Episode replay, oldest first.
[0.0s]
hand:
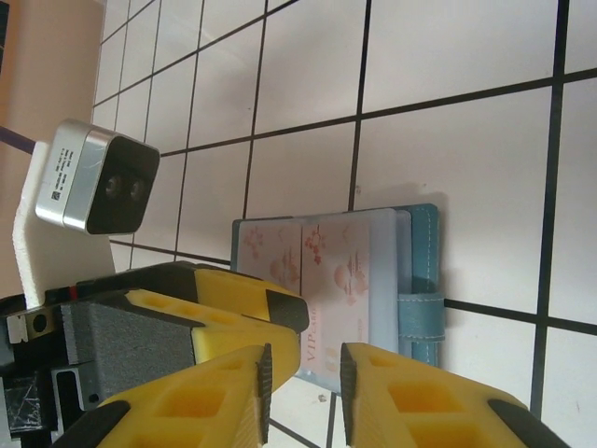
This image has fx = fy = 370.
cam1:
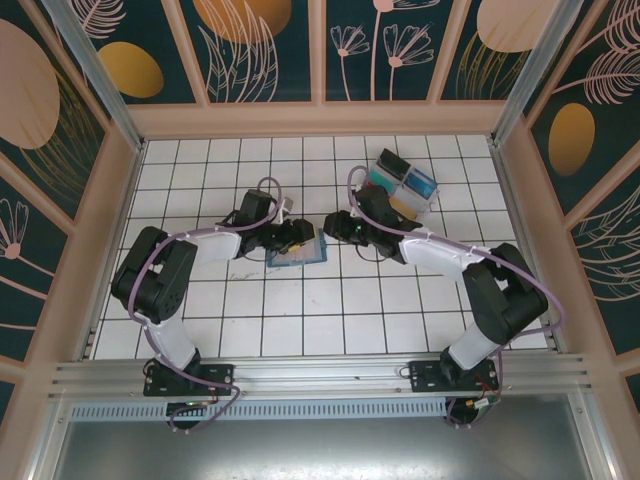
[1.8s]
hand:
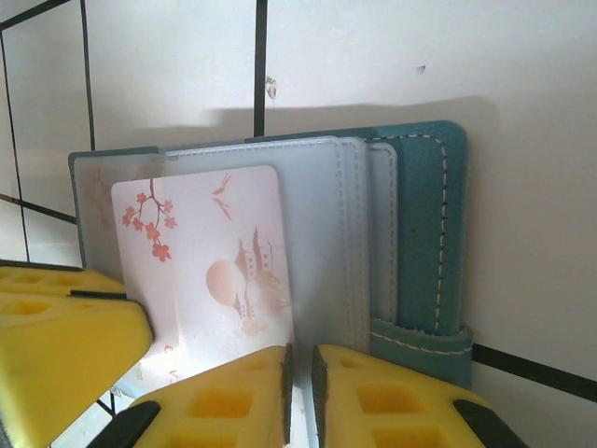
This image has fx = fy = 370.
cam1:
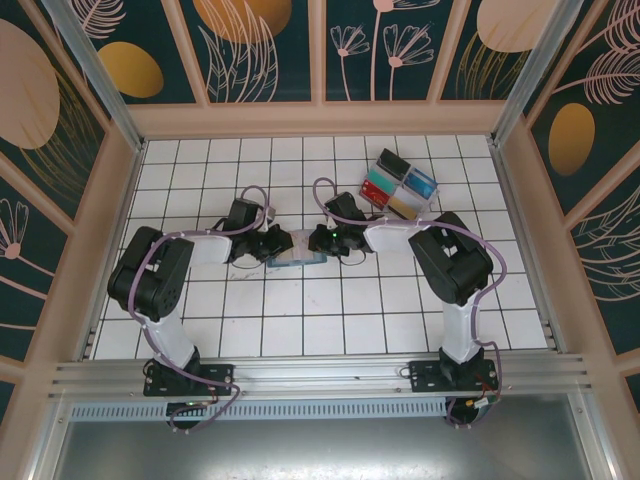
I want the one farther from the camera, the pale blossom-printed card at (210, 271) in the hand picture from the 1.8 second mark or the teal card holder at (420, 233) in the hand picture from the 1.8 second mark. the pale blossom-printed card
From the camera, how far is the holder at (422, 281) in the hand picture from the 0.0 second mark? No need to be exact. 17 centimeters
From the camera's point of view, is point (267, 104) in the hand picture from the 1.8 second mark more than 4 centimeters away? yes
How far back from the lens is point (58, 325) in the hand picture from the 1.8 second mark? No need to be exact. 9 centimeters
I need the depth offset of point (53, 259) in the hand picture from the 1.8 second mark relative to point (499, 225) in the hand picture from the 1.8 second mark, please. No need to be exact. 14 centimeters
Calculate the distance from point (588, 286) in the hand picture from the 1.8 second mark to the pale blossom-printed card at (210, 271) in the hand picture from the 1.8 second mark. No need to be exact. 8 centimeters
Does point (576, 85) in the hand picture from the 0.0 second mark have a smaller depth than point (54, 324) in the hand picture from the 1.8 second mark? no
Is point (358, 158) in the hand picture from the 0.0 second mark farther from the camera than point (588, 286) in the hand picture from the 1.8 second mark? yes
